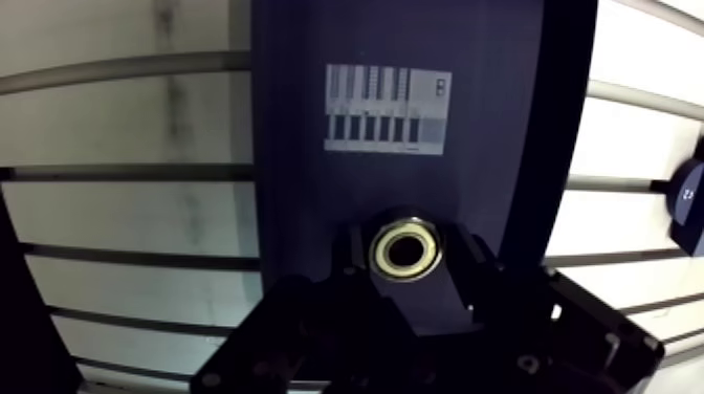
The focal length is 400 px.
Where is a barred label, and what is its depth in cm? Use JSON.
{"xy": [388, 108], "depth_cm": 15.8}
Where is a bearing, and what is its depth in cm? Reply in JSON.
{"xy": [404, 250], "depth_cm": 18.2}
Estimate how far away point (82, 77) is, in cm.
15.6
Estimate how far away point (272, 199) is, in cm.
16.9
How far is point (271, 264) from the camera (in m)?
0.173
